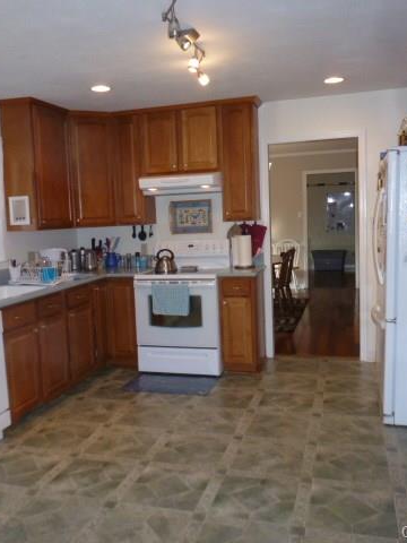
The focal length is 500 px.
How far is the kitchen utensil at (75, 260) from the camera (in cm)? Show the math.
Opposite edges: (74, 248), (77, 272)
Physical span ≈ 23.8 cm
Apparent span = sqrt((77 - 74)^2 + (272 - 248)^2) = 24 px
Distance from the camera = focal length * physical span / apparent span = 500 * 23.8 / 24 = 495.8 cm
